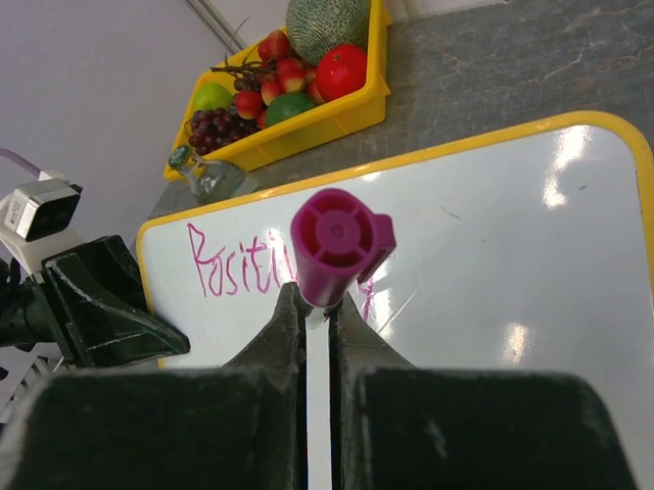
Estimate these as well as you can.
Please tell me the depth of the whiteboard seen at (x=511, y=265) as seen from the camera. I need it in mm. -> The depth of the whiteboard seen at (x=511, y=265) is 183 mm.
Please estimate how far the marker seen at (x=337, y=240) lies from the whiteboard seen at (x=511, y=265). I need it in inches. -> Straight-line distance, the marker seen at (x=337, y=240) to the whiteboard seen at (x=511, y=265): 5.9 in.
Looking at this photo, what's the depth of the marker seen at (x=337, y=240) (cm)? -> The marker seen at (x=337, y=240) appears at a camera distance of 5.8 cm.
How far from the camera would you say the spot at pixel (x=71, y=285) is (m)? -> The camera sees the spot at pixel (x=71, y=285) at a depth of 0.305 m.
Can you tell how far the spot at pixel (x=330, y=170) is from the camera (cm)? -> The spot at pixel (x=330, y=170) sits 51.2 cm from the camera.
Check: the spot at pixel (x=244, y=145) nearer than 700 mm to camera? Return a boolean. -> True
